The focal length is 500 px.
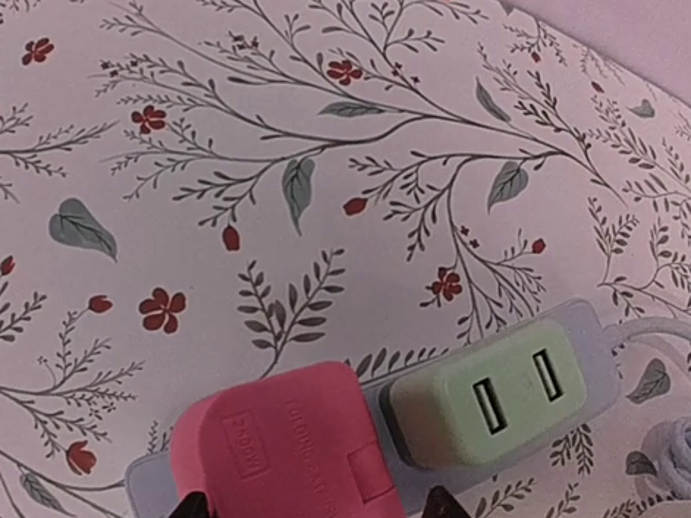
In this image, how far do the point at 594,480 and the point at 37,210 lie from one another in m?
0.254

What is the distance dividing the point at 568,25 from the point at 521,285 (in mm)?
179

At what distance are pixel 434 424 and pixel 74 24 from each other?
232mm

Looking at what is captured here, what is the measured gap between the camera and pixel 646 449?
7.58 inches

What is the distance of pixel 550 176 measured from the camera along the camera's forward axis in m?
0.227

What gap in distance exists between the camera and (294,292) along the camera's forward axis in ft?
0.593

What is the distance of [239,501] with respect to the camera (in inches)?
3.98

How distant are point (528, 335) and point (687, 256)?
0.627 feet

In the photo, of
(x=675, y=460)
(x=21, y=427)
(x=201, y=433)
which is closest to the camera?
(x=201, y=433)

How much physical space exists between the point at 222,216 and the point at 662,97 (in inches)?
11.45

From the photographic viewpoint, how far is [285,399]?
120 millimetres

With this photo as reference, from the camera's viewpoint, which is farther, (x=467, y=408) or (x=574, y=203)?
(x=574, y=203)

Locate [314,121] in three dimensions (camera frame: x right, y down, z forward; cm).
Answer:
(-1.3, -5.9, 20.7)

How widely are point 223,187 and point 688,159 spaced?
279 millimetres

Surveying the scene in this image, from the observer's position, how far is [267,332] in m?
0.174

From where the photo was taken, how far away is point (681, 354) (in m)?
0.214

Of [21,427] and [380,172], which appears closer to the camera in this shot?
[21,427]

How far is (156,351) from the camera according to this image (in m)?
0.163

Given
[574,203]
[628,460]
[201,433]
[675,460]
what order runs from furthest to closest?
[574,203] > [628,460] > [675,460] > [201,433]

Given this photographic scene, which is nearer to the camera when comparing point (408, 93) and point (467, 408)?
point (467, 408)

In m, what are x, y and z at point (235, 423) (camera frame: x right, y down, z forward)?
(-0.025, 0.038, 0.110)

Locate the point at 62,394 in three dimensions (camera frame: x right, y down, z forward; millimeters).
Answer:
(-97, 47, 150)

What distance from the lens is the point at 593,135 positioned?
24.5 centimetres
